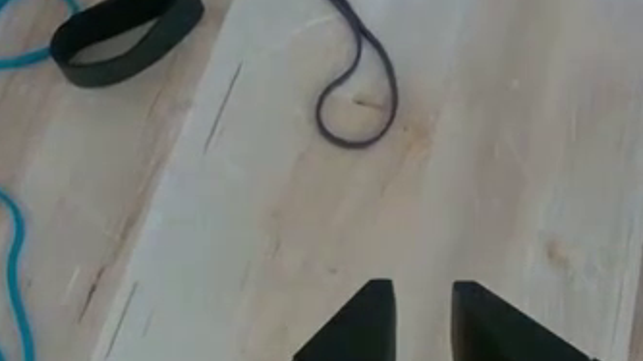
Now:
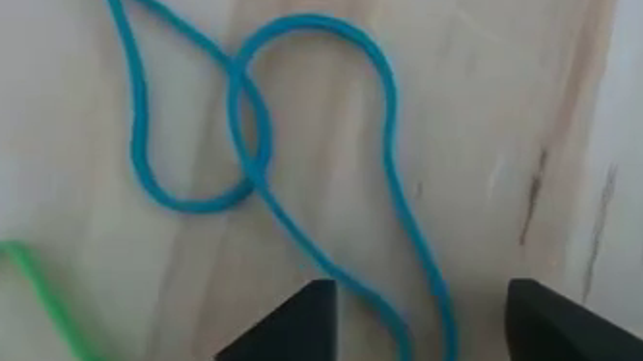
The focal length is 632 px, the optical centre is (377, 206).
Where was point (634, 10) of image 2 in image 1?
[163, 198]
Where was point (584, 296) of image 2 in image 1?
[109, 350]
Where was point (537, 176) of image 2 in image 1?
[95, 283]
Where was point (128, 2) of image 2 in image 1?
out of view
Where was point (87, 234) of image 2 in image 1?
out of view
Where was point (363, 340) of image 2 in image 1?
out of view
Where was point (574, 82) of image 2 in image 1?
[124, 233]
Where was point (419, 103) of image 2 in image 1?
[36, 238]
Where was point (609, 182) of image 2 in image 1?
[133, 289]
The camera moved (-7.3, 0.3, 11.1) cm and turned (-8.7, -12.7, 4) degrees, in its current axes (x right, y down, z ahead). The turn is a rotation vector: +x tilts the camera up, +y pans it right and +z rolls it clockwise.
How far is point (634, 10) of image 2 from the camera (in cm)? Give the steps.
In image 1: (163, 198)
Lens distortion: small
Without the rotation = (163, 198) rotated by (8.7, 12.7, -4) degrees = (306, 113)
Disparity in x = 306 − 634 = -328 px
Pixels from centre = 306 − 377 = -71 px
Depth = (focal length × move right − pixels from centre × move ahead) / disparity = (632 × (-7.3) − (-71) × 11.1) / (-328) = (-4613.6 − (-788.1)) / (-328) = -3825.5 / (-328) = 11.7 cm
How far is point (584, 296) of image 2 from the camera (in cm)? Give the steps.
In image 1: (109, 350)
Lens distortion: small
Without the rotation = (109, 350) rotated by (8.7, 12.7, -4) degrees = (273, 258)
Disparity in x = 273 − 584 = -311 px
Pixels from centre = 273 − 377 = -104 px
Depth = (focal length × move right − pixels from centre × move ahead) / disparity = (632 × (-7.3) − (-104) × 11.1) / (-311) = (-4613.6 − (-1154.4)) / (-311) = -3459.2 / (-311) = 11.1 cm
